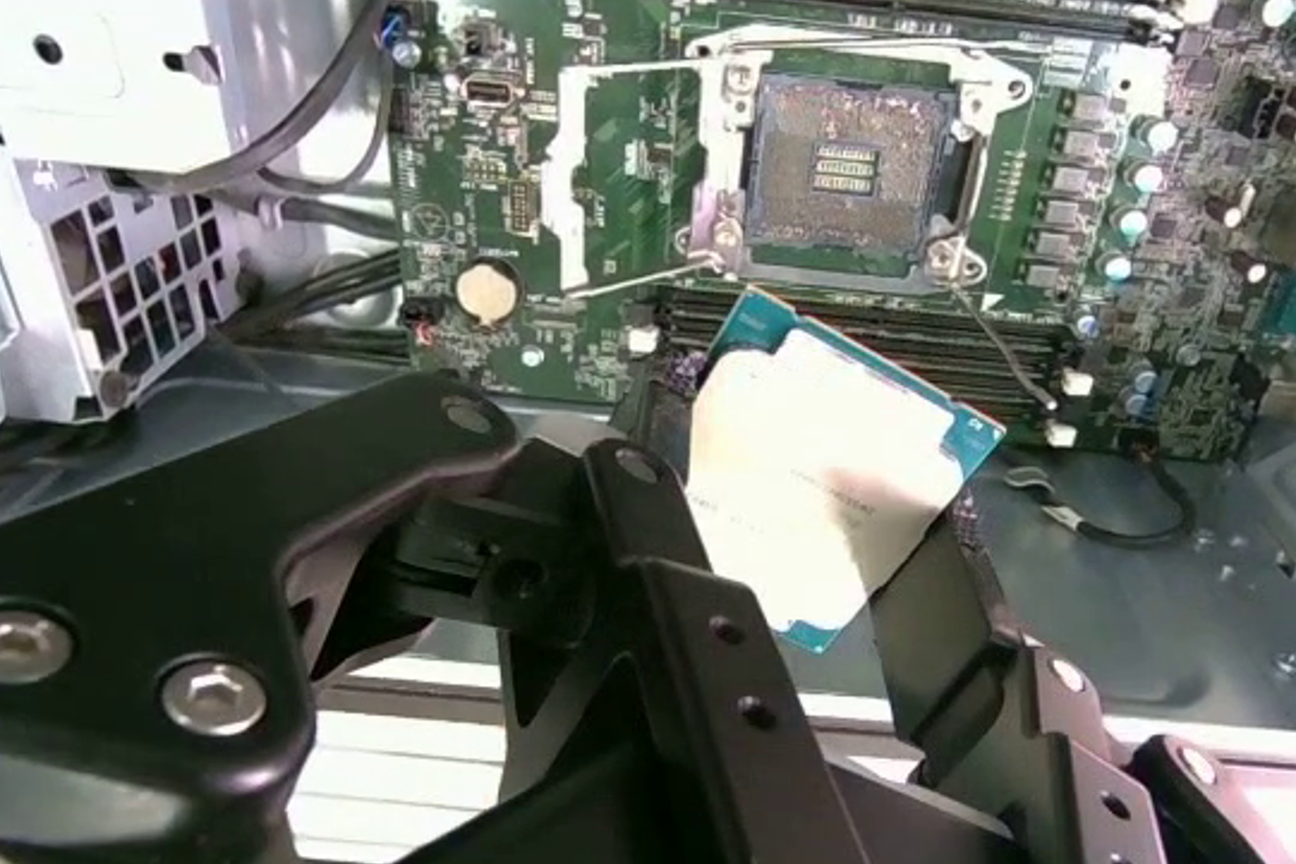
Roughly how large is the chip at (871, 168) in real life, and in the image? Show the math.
Real span ≈ 5.7 cm
Opposite edges: (753, 157), (936, 175)
Span in pixels = √((936 − 753)² + (175 − 157)²) = 184 px
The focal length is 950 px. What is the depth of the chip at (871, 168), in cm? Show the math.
Distance from the camera = focal length × real span / span in pixels = 950 × 5.7 / 184 = 29.4 cm
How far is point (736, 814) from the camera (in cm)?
6.9
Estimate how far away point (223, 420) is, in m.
0.315
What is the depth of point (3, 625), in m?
0.062
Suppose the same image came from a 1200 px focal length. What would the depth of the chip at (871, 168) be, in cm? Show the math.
Distance from the camera = focal length × real span / span in pixels = 1200 × 5.7 / 184 = 37.2 cm
